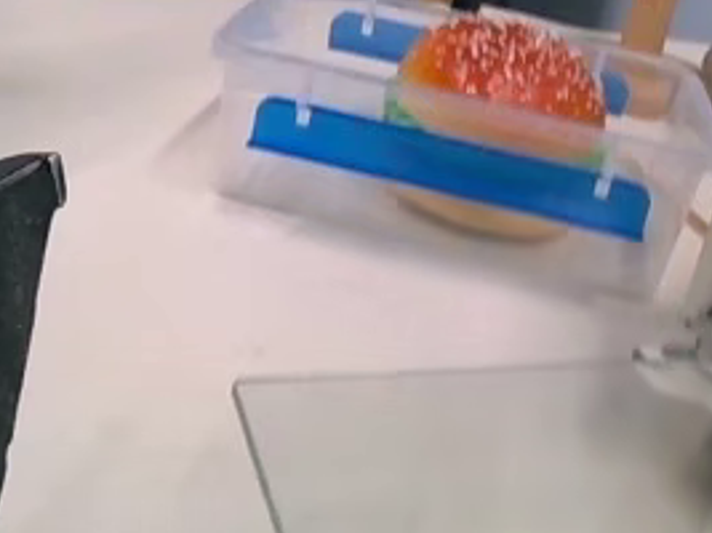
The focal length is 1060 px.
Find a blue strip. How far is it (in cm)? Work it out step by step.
Location: (353, 142)
Edge pixels: (257, 118), (645, 214)
Span in pixels = sqrt((645 - 257)^2 + (214 - 118)^2) = 400 px
Actual span: about 15.9 cm
Distance from the camera = focal length * actual span / span in pixels = 1060 * 15.9 / 400 = 42.1 cm
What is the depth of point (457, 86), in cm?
44.0
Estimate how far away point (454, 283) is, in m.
0.418
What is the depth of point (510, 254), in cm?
44.3
